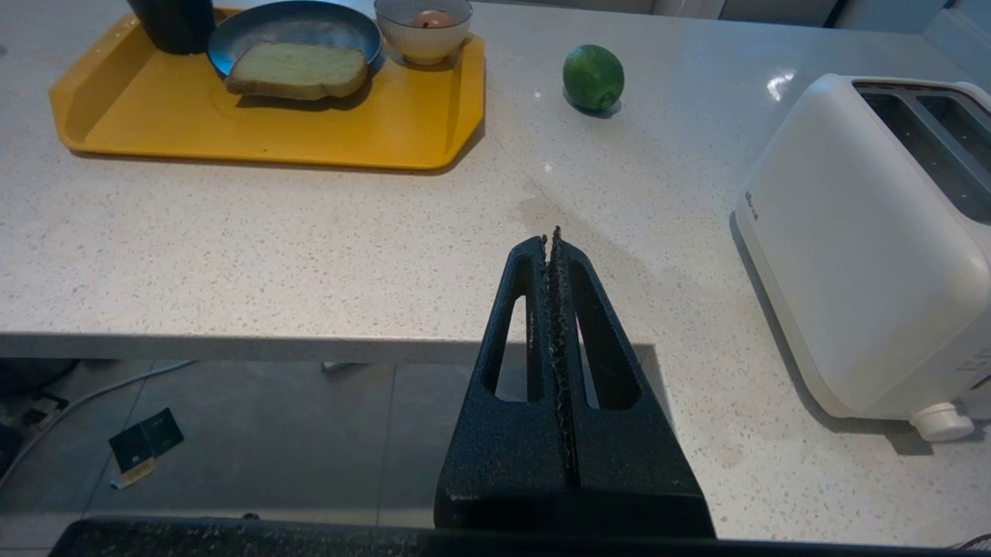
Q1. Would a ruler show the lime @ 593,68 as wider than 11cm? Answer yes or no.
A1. No.

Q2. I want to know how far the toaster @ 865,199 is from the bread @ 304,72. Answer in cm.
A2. The real-world distance between the toaster @ 865,199 and the bread @ 304,72 is approximately 52.2cm.

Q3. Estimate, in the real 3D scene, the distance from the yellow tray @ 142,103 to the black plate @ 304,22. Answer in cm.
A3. The 3D distance between the yellow tray @ 142,103 and the black plate @ 304,22 comes to 22.1cm.

